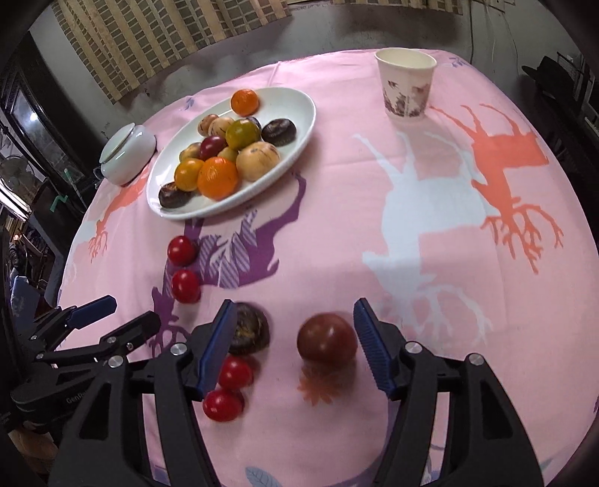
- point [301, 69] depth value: 354 mm
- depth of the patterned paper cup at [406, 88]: 185 mm
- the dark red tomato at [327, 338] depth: 130 mm
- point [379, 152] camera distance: 220 mm
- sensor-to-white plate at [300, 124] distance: 264 mm
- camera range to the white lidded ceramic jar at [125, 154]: 324 mm
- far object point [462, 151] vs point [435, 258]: point [462, 151]
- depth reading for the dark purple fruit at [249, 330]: 161 mm
